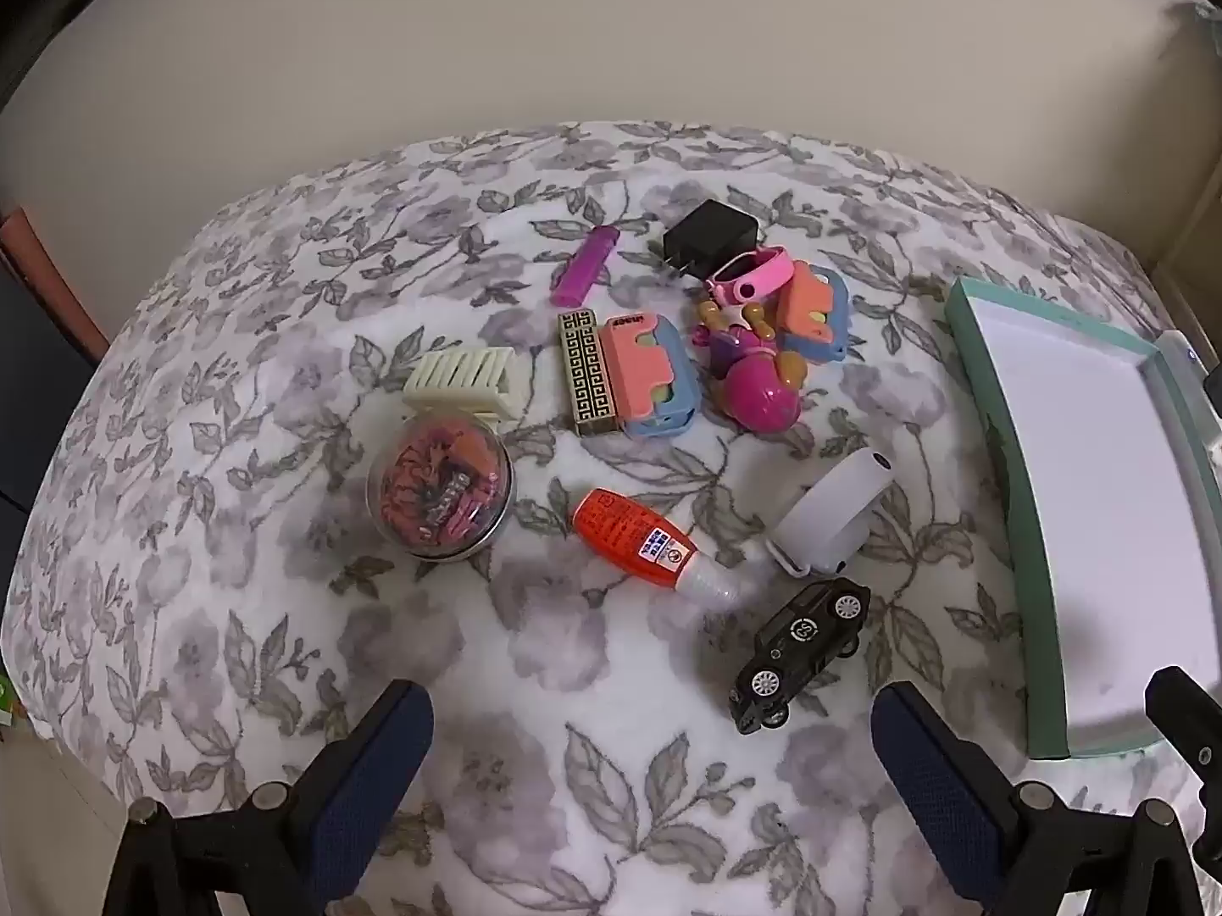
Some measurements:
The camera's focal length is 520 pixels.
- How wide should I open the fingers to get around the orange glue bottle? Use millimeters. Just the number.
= 25
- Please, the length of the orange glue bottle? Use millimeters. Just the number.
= 80
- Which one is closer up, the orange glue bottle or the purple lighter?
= orange glue bottle
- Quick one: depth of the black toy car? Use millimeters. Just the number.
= 188
